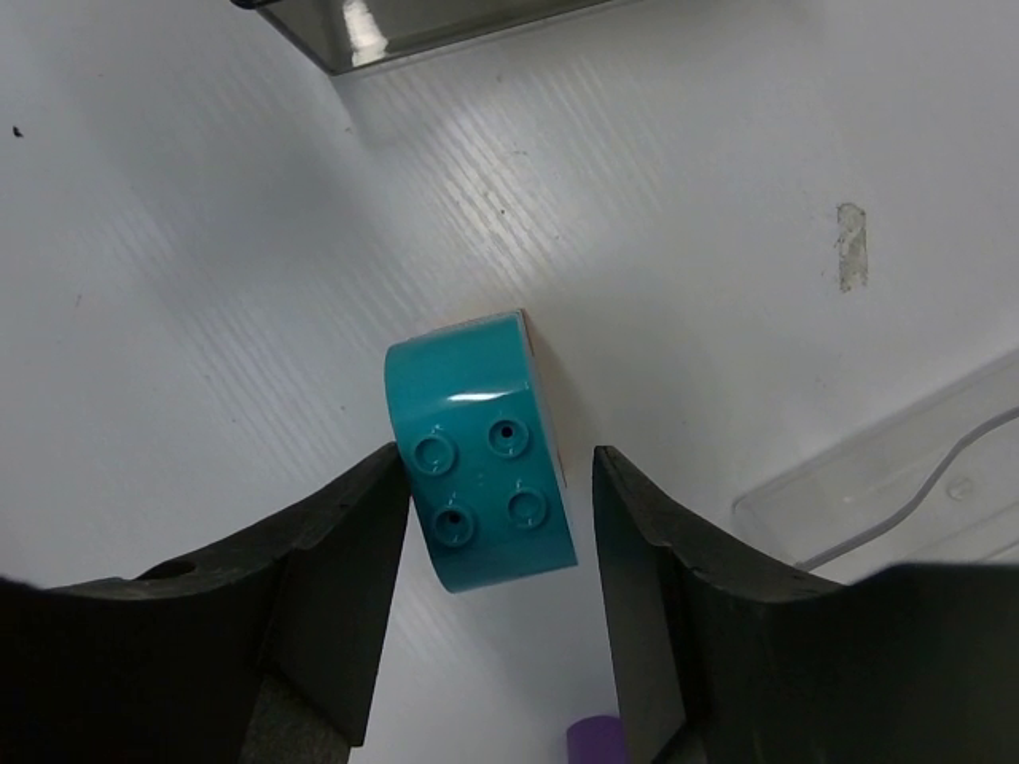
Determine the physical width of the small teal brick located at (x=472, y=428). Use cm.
3.1 centimetres.
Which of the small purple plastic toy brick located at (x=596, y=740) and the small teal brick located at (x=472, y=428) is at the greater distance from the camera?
The small purple plastic toy brick.
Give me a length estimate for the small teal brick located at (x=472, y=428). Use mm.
59 millimetres.
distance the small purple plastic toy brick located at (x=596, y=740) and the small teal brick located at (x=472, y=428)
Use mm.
165 millimetres.
